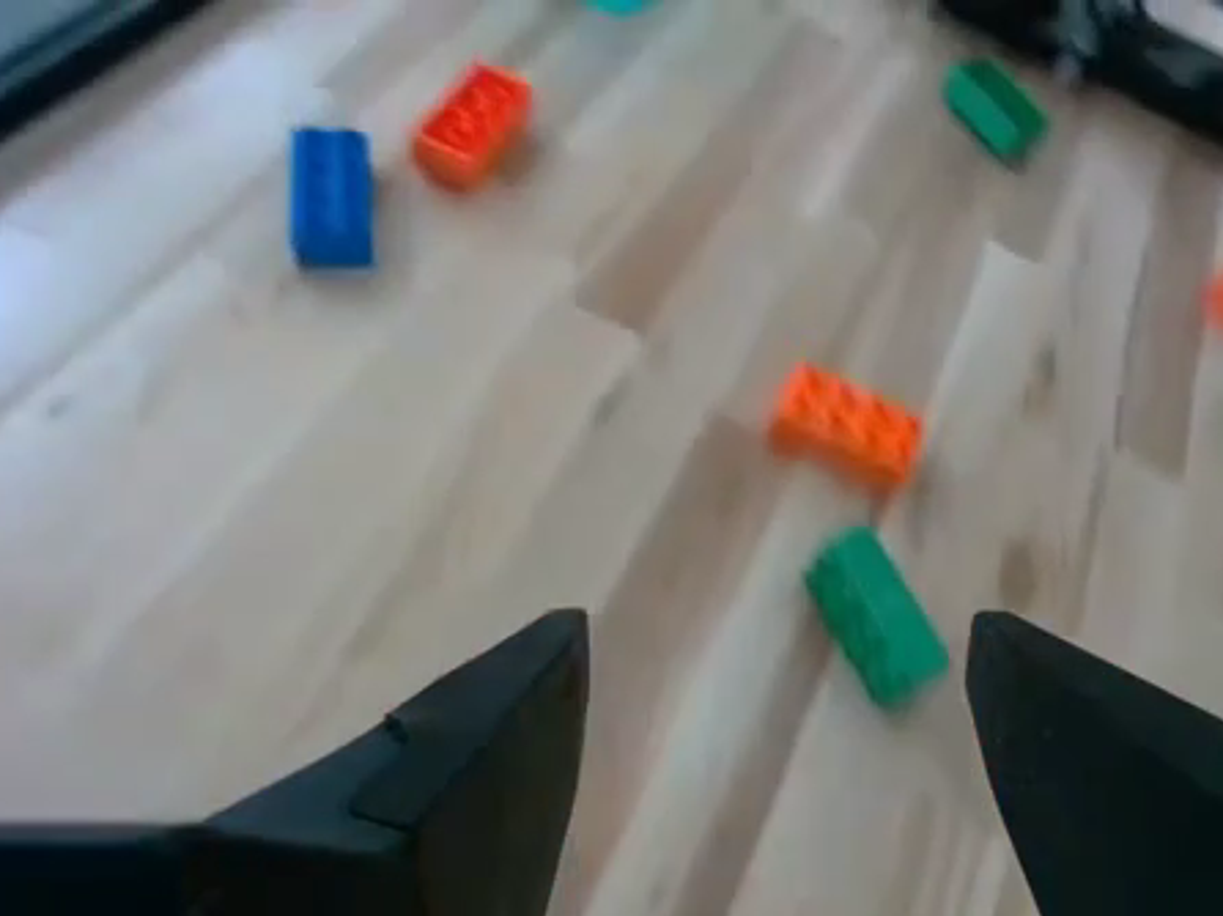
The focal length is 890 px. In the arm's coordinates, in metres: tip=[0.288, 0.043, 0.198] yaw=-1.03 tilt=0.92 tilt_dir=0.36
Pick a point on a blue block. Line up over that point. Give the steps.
Blue block: pixel (333, 165)
Spot straight below the gripper: (601, 893)
Error right in the picture: about -0.136 m
Error up in the picture: about 0.279 m
Picture right, in the arm's axes = (cos(yaw), sin(yaw)) = (cos(-1.03), sin(-1.03)) = (0.515, -0.857)
Picture up, in the arm's axes = (-sin(yaw), cos(yaw)) = (0.857, 0.515)
Move = error right * picture right + error up * picture up = -0.136 * (0.515, -0.857) + 0.279 * (0.857, 0.515) = (0.169, 0.260) m
New position = tip + move = (0.288, 0.043) + (0.169, 0.260) = (0.457, 0.303) m
Length of the move = sqrt(0.169^2 + 0.260^2) = 0.310 m
Lined up already (within 0.02 m)? 0.310 >= 0.02, so no
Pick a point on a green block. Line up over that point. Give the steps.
Green block: pixel (881, 629)
Spot straight below the gripper: (601, 893)
Error right in the picture: about 0.095 m
Error up in the picture: about 0.088 m
Picture right, in the arm's axes = (cos(yaw), sin(yaw)) = (cos(-1.03), sin(-1.03)) = (0.515, -0.857)
Picture up, in the arm's axes = (-sin(yaw), cos(yaw)) = (0.857, 0.515)
Move = error right * picture right + error up * picture up = 0.095 * (0.515, -0.857) + 0.088 * (0.857, 0.515) = (0.124, -0.036) m
New position = tip + move = (0.288, 0.043) + (0.124, -0.036) = (0.412, 0.007) m
Length of the move = sqrt(0.124^2 + (-0.036)^2) = 0.129 m
Lined up already (within 0.02 m)? 0.129 >= 0.02, so no
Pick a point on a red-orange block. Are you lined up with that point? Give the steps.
Red-orange block: pixel (837, 423)
Spot straight below the gripper: (601, 893)
Error right in the picture: about 0.086 m
Error up in the picture: about 0.182 m
Picture right, in the arm's axes = (cos(yaw), sin(yaw)) = (cos(-1.03), sin(-1.03)) = (0.515, -0.857)
Picture up, in the arm's axes = (-sin(yaw), cos(yaw)) = (0.857, 0.515)
Move = error right * picture right + error up * picture up = 0.086 * (0.515, -0.857) + 0.182 * (0.857, 0.515) = (0.200, 0.020) m
New position = tip + move = (0.288, 0.043) + (0.200, 0.020) = (0.488, 0.063) m
Length of the move = sqrt(0.200^2 + 0.020^2) = 0.201 m
Lined up (within 0.02 m)? 0.201 >= 0.02, so no
